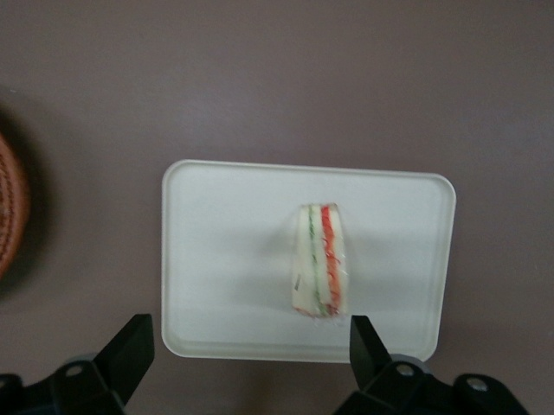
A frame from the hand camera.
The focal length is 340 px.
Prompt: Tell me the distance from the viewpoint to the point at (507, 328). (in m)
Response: roughly 0.472 meters

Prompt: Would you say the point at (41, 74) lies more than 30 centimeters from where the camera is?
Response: yes

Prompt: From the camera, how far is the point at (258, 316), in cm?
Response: roughly 45.8 centimeters

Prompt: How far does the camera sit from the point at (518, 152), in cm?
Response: roughly 43.8 centimeters

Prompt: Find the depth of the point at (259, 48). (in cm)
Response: roughly 41.2 centimeters

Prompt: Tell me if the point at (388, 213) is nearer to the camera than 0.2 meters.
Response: no

